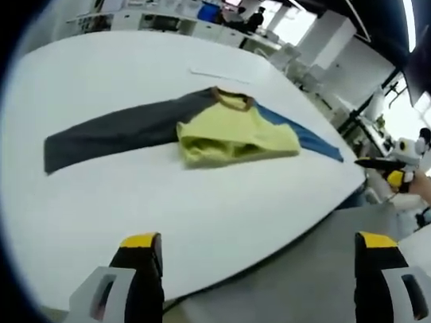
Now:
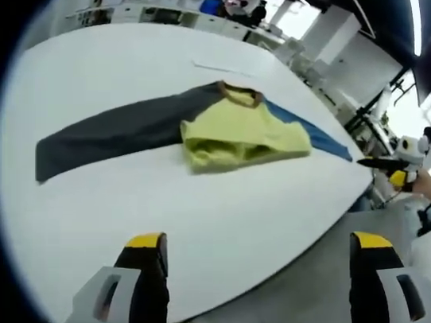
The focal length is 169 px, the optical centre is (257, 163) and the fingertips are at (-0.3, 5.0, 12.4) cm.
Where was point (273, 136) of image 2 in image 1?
[263, 136]
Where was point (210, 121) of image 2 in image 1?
[204, 123]
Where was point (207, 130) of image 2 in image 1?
[201, 131]
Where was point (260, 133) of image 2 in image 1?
[250, 133]
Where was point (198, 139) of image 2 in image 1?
[193, 137]
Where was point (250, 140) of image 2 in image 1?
[240, 139]
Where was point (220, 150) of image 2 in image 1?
[211, 148]
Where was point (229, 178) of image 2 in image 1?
[221, 174]
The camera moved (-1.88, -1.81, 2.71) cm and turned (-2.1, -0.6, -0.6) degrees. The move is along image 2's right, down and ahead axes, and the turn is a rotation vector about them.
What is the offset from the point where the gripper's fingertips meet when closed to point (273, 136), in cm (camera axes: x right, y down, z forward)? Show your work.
In image 1: (263, 136)
Lens distortion: small
Corrected for the turn = (263, 136) rotated by (2.1, 0.6, 0.6) degrees = (265, 130)
Shift in x = 265 - 273 = -8 px, too small to triangulate
Depth ≈ 35.4 cm
Right of the camera ≈ 3.4 cm
Down from the camera ≈ -5.8 cm
From the fingertips = (right, down, depth) - fingertips = (3.4, -5.8, 35.4) - (-0.3, 5.0, 12.4) = (3.7, -10.8, 23.0) cm
If I closed now, would that point be between the fingertips? no
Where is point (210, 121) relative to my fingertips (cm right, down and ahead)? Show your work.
In image 1: (204, 123)
Lens distortion: small
Corrected for the turn = (204, 123) rotated by (2.1, 0.6, 0.6) degrees = (206, 116)
Shift in y = 116 - 121 = -5 px, too small to triangulate
Depth ≈ 32.2 cm
Right of the camera ≈ -9.5 cm
Down from the camera ≈ -8.5 cm
From the fingertips = (right, down, depth) - fingertips = (-9.5, -8.5, 32.2) - (-0.3, 5.0, 12.4) = (-9.2, -13.5, 19.8) cm
If I closed now, would that point be between the fingertips? no
